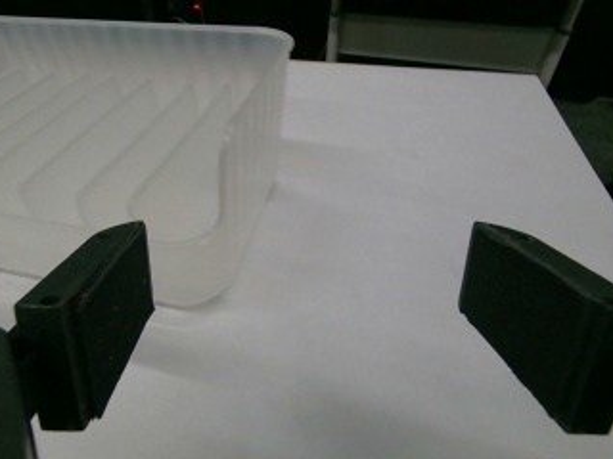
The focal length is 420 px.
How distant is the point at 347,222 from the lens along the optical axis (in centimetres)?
25.5

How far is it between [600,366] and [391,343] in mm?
127

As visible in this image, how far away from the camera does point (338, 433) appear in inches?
6.43

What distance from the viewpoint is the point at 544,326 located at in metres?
0.080

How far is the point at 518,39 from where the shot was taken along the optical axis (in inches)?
59.74

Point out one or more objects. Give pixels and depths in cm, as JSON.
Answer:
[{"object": "tray", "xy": [83, 152], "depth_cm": 20.5}]

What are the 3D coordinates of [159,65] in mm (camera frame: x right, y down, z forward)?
(-93, -104, 255)

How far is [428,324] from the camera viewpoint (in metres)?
0.203

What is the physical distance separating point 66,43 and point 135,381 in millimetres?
220

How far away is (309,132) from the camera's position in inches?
13.11

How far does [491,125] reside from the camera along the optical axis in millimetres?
348

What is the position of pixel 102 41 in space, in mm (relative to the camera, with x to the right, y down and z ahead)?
(-129, -120, 252)

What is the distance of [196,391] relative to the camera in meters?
0.172

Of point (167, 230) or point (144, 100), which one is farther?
point (144, 100)

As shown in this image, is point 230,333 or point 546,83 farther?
point 546,83

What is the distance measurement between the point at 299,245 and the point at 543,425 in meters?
0.136

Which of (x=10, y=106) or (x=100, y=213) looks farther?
(x=10, y=106)

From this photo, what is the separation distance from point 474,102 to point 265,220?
23.9 centimetres
